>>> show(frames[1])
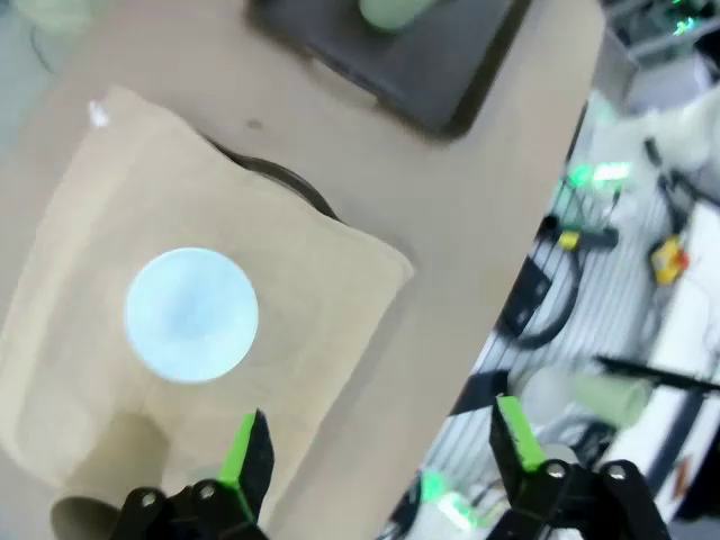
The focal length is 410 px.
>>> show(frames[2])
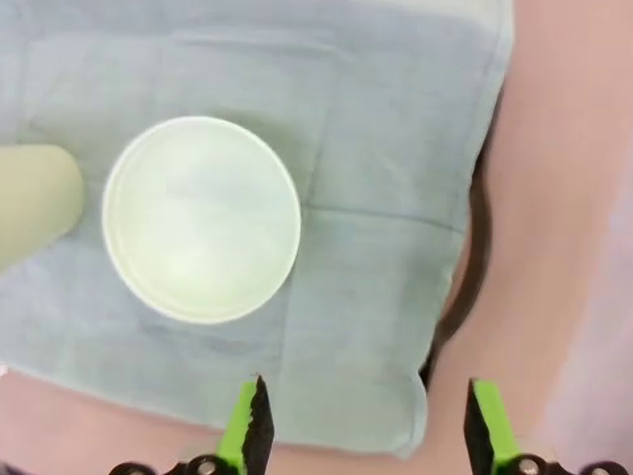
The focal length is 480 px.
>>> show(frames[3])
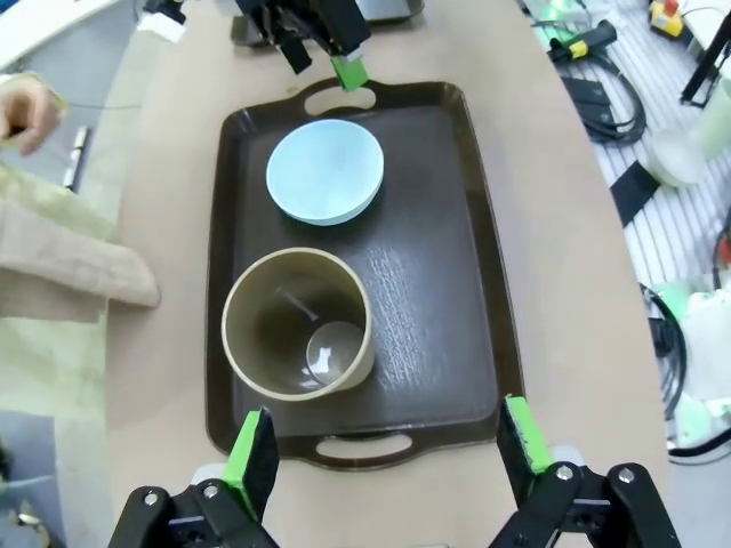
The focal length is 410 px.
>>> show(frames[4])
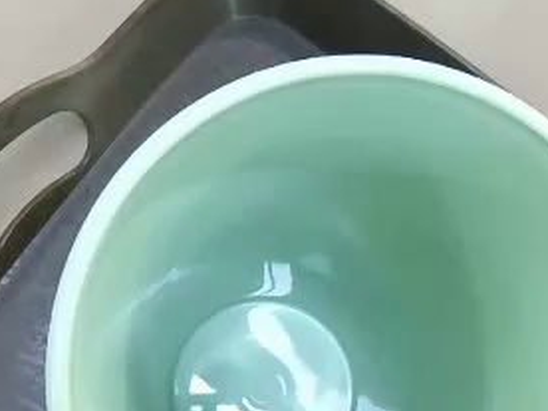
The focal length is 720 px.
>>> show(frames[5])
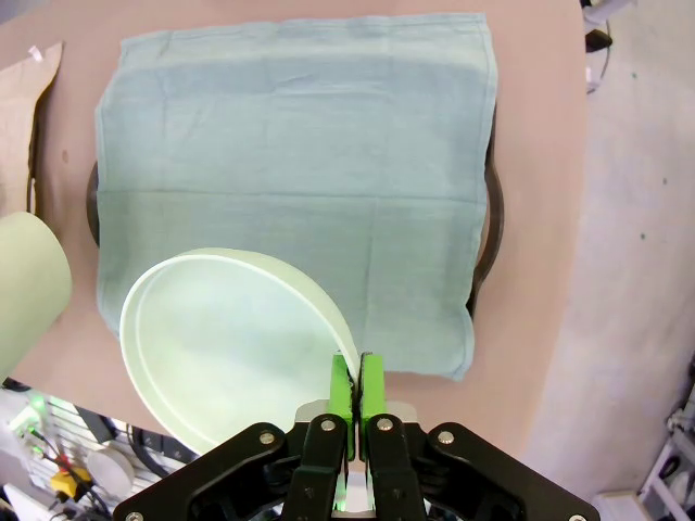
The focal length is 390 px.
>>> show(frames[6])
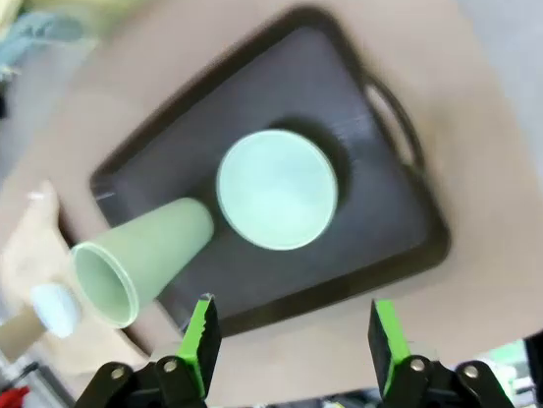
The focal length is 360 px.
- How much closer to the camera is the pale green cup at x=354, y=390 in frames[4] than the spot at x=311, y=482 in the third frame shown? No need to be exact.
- 147mm.
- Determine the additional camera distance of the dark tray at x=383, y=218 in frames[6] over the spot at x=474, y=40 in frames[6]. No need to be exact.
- Around 85mm.
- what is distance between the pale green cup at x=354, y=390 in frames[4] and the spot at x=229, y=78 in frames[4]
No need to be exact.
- Around 131mm.
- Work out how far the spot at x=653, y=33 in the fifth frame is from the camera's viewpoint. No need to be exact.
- Around 985mm.
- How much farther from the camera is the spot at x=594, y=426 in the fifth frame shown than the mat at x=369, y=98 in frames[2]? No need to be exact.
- 1064mm.
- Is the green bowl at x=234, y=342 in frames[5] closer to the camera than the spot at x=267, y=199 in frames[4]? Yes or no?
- No.
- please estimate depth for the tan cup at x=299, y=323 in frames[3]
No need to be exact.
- Around 342mm.
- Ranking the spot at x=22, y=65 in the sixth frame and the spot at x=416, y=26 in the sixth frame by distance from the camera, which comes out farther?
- The spot at x=22, y=65 in the sixth frame.
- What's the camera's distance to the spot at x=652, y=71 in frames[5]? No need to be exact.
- Around 1026mm.
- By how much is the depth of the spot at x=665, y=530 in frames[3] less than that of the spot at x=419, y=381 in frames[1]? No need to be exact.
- 390mm.
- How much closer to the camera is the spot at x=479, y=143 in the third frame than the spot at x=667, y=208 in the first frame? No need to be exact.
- 358mm.
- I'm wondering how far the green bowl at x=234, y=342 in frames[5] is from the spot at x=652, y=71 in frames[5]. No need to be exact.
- Around 1652mm.
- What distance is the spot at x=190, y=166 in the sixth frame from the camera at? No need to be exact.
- Around 418mm.
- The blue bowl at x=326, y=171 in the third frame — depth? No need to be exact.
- Around 382mm.
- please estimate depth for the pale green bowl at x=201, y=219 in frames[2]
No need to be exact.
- Around 277mm.
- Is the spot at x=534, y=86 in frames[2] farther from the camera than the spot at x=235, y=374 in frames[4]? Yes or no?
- Yes.
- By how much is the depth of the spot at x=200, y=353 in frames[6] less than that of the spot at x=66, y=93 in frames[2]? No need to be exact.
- 181mm.
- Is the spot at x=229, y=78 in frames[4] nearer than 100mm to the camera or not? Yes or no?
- No.
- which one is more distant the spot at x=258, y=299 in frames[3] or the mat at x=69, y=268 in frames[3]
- The mat at x=69, y=268 in frames[3].
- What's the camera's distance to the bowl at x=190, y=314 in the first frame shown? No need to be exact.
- Around 323mm.
